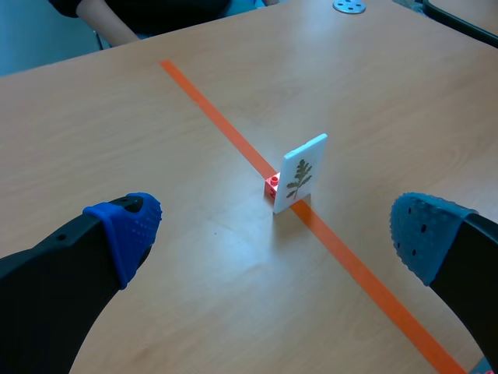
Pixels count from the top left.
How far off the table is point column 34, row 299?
0.232m
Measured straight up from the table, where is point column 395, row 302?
0.000m
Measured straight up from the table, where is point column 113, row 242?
0.220m
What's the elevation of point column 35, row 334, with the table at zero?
0.227m
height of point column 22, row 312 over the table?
0.233m
